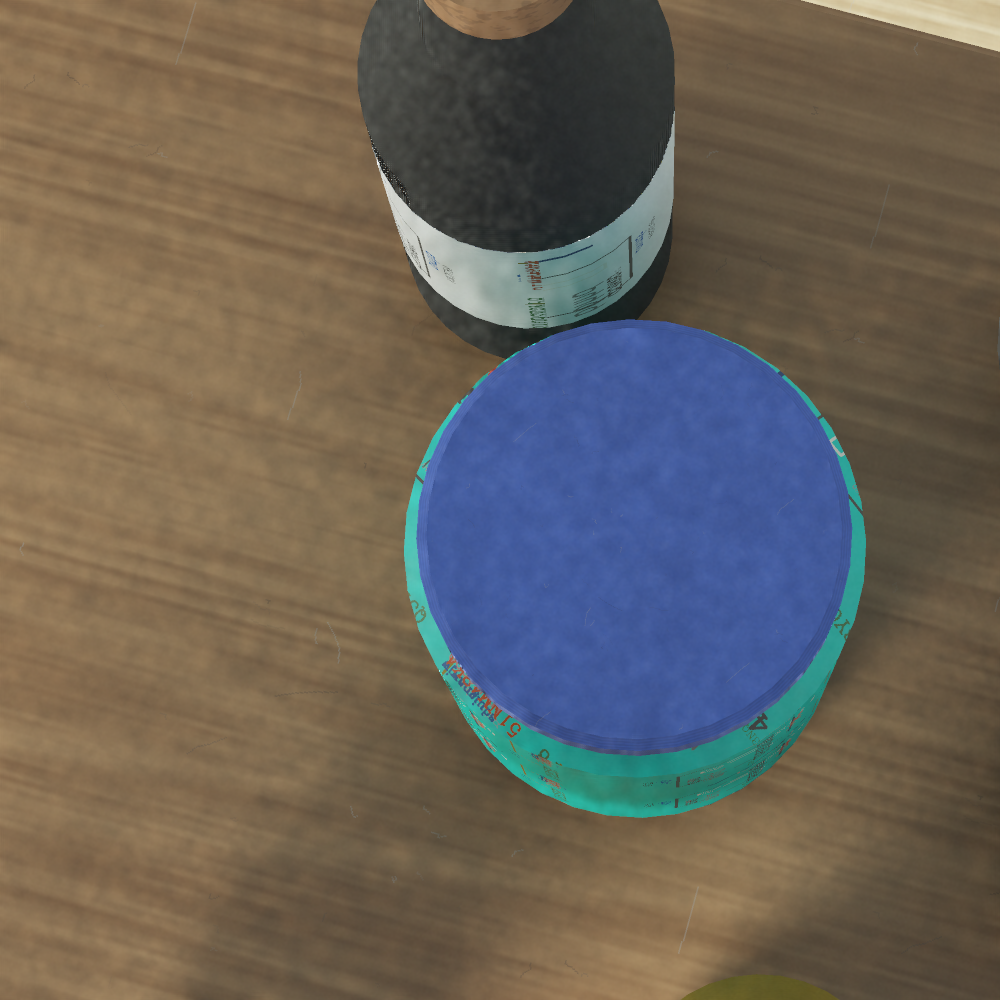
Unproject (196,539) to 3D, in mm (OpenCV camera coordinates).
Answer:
(-68, 9, 840)

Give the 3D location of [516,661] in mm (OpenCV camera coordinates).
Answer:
(3, 30, 692)

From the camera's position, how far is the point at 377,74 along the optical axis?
0.699 metres

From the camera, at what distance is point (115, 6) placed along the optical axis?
0.859 m

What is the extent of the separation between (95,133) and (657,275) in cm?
13.3

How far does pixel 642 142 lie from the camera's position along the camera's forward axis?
70.3 cm

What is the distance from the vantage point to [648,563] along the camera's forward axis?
0.693m

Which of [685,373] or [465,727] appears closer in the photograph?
[685,373]

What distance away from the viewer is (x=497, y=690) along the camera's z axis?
2.269 feet

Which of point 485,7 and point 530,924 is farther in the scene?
point 530,924

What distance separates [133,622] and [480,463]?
0.539 ft

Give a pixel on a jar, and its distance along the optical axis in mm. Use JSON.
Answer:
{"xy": [635, 564], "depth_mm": 694}

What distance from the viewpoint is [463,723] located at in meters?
0.832

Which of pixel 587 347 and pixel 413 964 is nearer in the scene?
pixel 587 347

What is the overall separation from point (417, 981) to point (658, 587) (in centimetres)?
16.5

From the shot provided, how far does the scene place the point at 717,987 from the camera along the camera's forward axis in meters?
0.712

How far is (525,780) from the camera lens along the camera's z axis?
32.12 inches

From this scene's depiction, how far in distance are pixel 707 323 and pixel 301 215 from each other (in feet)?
0.311
